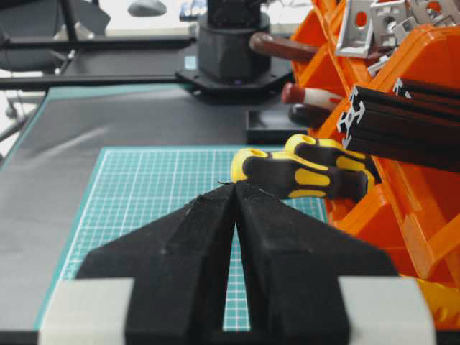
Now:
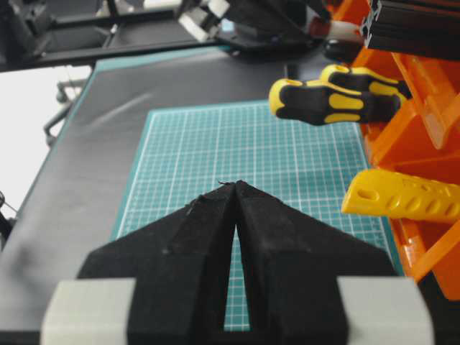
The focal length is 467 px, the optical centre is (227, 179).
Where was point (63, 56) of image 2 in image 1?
[14, 80]
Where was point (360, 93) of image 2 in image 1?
[326, 169]
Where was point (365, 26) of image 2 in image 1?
[344, 122]
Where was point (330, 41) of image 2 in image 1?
[295, 105]
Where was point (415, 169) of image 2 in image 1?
hidden
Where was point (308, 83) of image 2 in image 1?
[274, 155]
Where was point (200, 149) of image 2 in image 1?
[153, 195]
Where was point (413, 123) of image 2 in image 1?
[383, 210]
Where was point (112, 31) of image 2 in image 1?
[69, 56]
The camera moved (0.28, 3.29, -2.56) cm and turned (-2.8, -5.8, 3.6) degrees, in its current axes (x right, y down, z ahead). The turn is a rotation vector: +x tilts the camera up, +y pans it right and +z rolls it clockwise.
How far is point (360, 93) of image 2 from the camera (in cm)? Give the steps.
Match in image 1: (326, 169)
Lens distortion: small
Corrected for the turn = (326, 169) rotated by (2.8, 5.8, -3.6) degrees = (375, 138)
Parallax in y = 138 - 93 = 45 px
Pixels from centre = 138 - 179 = -41 px
Depth = (focal length × move down - pixels from centre × move ahead) / parallax = (467 × 3.29 - (-41) × (-2.56)) / 45 = (1536.43 - 104.96) / 45 = 1431.47 / 45 = 31.8 cm
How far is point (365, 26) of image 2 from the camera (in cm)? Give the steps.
Match in image 1: (344, 122)
Lens distortion: small
Corrected for the turn = (344, 122) rotated by (2.8, 5.8, -3.6) degrees = (392, 87)
Parallax in y = 87 - 26 = 61 px
Pixels from centre = 87 - 179 = -92 px
Depth = (focal length × move down - pixels from centre × move ahead) / parallax = (467 × 3.29 - (-92) × (-2.56)) / 61 = (1536.43 - 235.52) / 61 = 1300.91 / 61 = 21.3 cm
